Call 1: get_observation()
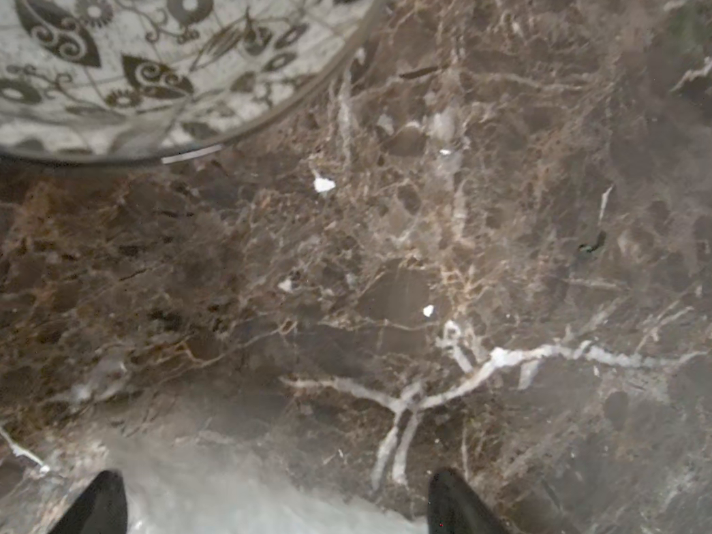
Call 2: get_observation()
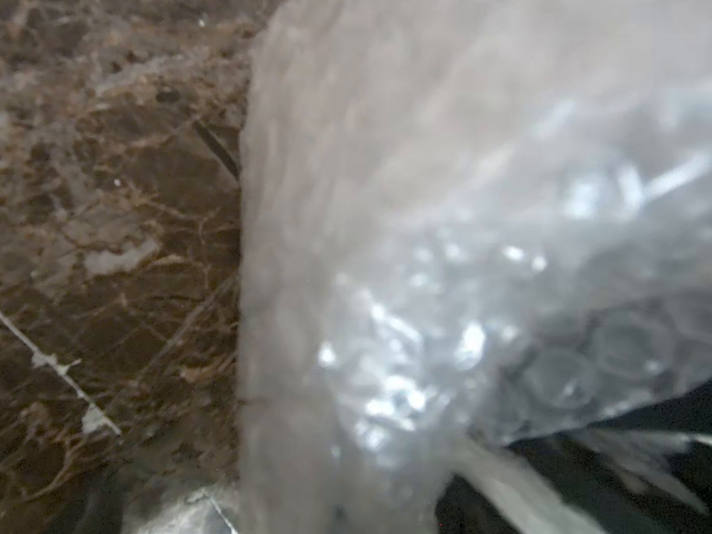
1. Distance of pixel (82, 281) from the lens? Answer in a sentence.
Judging by eye, pixel (82, 281) is 8.6cm from the camera.
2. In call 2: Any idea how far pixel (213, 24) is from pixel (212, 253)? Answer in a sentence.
Going straight from pixel (213, 24) to pixel (212, 253) covers 5.0cm.
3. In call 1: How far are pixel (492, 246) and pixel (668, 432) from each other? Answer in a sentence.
The straight-line distance between pixel (492, 246) and pixel (668, 432) is 14.1cm.
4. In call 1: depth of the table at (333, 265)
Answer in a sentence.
Measured from the camera, the table at (333, 265) is 14.4cm away.
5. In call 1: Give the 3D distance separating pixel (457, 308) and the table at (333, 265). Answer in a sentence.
Measured in 3D, the distance from pixel (457, 308) to the table at (333, 265) is 5.3cm.
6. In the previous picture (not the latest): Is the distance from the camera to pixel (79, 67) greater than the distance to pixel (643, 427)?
nope
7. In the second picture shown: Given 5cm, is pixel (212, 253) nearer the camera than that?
nope
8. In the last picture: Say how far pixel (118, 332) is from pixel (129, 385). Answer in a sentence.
The estimated distance from pixel (129, 385) to pixel (118, 332) is 1.2cm.
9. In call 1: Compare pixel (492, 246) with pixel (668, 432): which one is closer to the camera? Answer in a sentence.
Comparing pixel (492, 246) and pixel (668, 432), the smaller distance from the camera belongs to pixel (492, 246).
